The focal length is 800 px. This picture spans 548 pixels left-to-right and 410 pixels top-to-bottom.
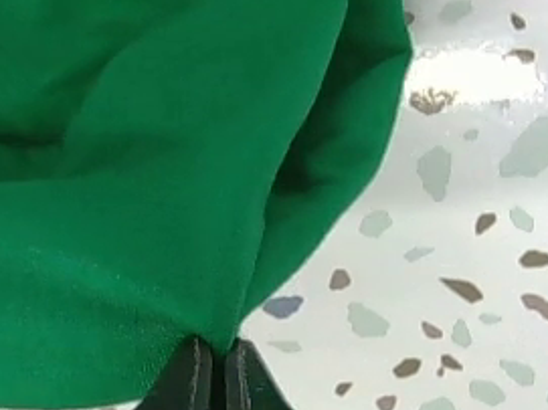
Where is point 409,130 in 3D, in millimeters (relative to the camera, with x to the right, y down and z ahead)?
(50, -28, 305)

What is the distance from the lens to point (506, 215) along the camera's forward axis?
0.310 m

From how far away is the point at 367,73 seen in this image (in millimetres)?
280

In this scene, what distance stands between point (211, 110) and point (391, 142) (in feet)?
0.294

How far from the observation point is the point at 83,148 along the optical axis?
266 mm

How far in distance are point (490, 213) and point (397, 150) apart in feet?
0.142

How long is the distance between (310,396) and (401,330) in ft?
0.193

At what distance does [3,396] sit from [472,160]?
201 mm

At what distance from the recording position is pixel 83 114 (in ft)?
0.883

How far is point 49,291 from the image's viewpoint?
0.465ft

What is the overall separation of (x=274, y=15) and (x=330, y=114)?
0.041m

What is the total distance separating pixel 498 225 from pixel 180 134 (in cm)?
13.5

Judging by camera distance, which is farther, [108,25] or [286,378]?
[286,378]

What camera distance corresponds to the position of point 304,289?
1.139 ft

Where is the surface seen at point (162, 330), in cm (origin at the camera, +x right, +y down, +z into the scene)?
(-2.0, 2.2, 13.9)

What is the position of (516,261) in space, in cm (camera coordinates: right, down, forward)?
(9.5, 2.3, 31.7)

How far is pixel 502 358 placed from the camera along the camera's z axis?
33.6 centimetres

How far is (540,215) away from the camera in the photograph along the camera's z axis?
0.306 meters

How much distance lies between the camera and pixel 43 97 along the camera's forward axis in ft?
1.060
